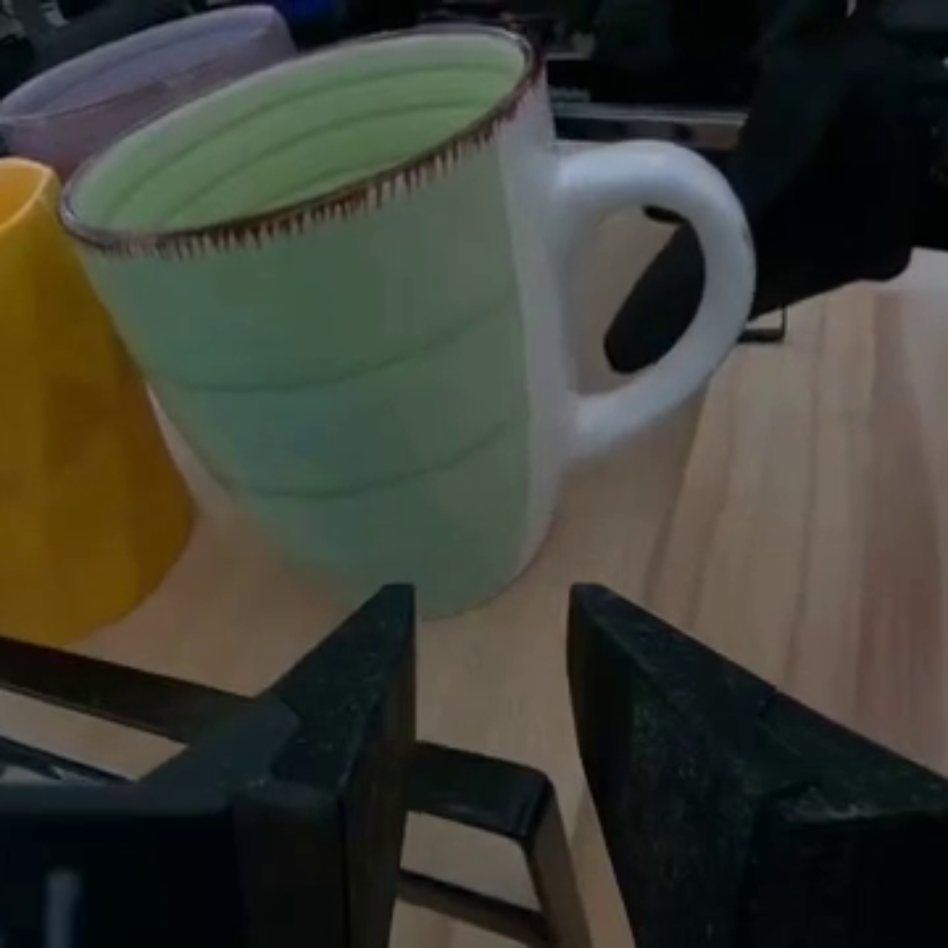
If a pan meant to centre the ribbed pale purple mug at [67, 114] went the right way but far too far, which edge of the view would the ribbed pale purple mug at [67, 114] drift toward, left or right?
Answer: right
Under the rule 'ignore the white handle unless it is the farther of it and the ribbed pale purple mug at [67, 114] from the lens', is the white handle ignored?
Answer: yes
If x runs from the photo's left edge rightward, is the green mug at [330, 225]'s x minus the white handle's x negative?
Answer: yes
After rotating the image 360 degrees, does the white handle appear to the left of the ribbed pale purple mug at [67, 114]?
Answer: no
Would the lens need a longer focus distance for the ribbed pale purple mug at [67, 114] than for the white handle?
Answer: yes
